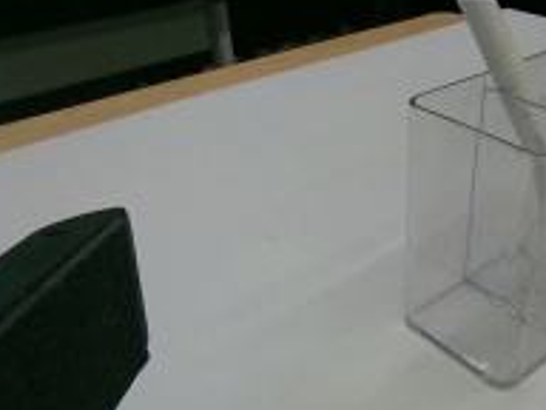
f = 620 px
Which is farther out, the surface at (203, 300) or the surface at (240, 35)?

It would be the surface at (240, 35).

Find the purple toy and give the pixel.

I can't answer that: there isn't a purple toy in the photo.

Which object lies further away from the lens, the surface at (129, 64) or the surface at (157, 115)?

That's the surface at (129, 64).

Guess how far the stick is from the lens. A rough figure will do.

Around 231 millimeters.

